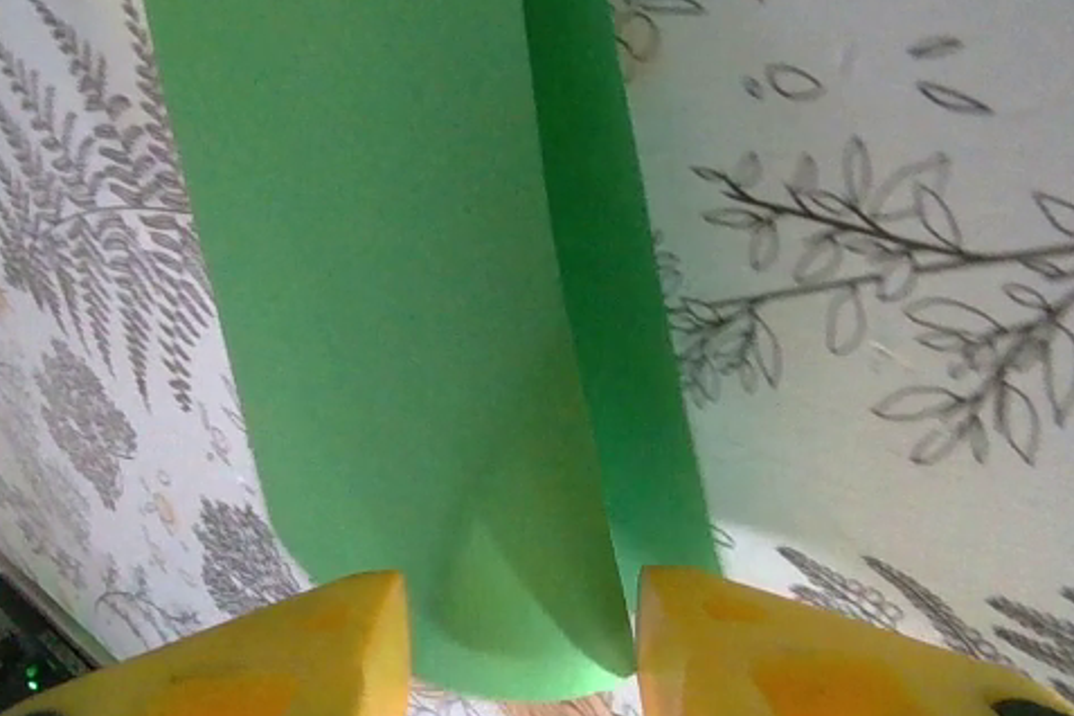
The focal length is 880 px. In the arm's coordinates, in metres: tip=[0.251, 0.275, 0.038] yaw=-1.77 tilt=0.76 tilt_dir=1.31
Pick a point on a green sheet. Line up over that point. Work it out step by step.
Green sheet: pixel (363, 46)
Spot straight below the gripper: (650, 509)
Offset right in the image ≈ -0.045 m
Offset up in the image ≈ 0.052 m
Image right, in the arm's axes = (cos(yaw), sin(yaw)) = (cos(-1.77), sin(-1.77)) = (-0.198, -0.980)
Image up, in the arm's axes = (-sin(yaw), cos(yaw)) = (0.980, -0.198)
Move = offset right · image right + offset up · image up = -0.045 · (-0.198, -0.980) + 0.052 · (0.980, -0.198) = (0.060, 0.034) m
New position = tip + move = (0.251, 0.275) + (0.060, 0.034) = (0.311, 0.309) m
Length of the move = √(0.060² + 0.034²) = 0.069 m
Lined up already (within 0.02 m)? 0.069 ≥ 0.02, so no
